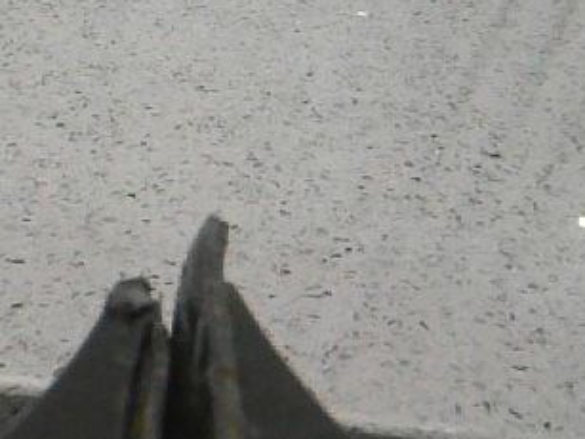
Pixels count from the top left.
From the camera's point of view, is pixel (294, 16) or pixel (547, 273) farther away?
=> Pixel (294, 16).
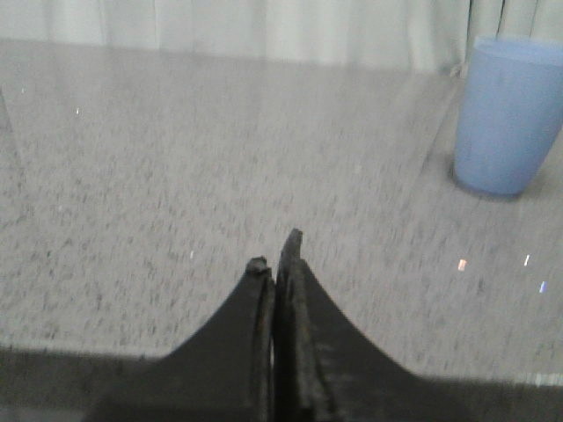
From the camera's point of view, is pixel (32, 149) or pixel (78, 327) farther away?
=> Pixel (32, 149).
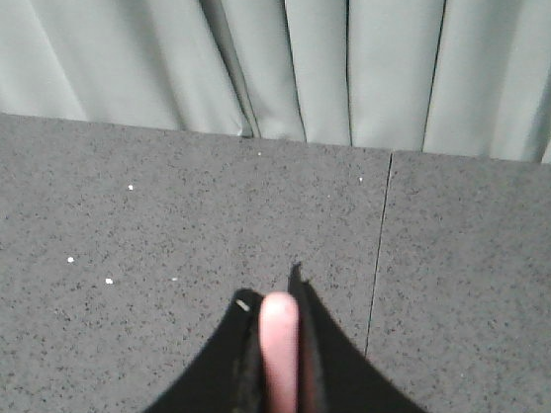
From the camera's point of view, is pixel (240, 208) or pixel (257, 378) farther away?
=> Pixel (240, 208).
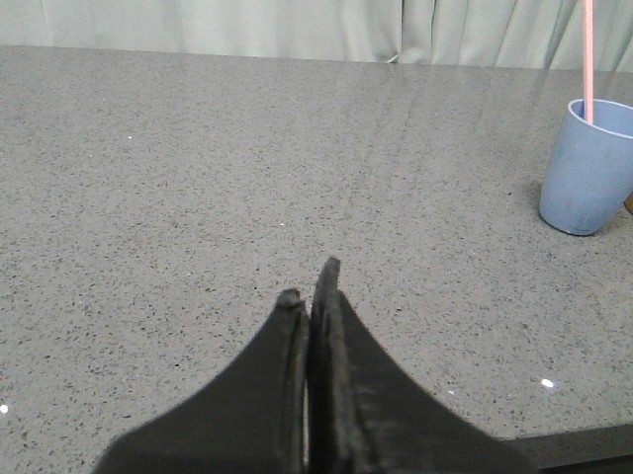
From the camera's point of view, is pixel (138, 159) or pixel (595, 177) farther away?
=> Pixel (138, 159).
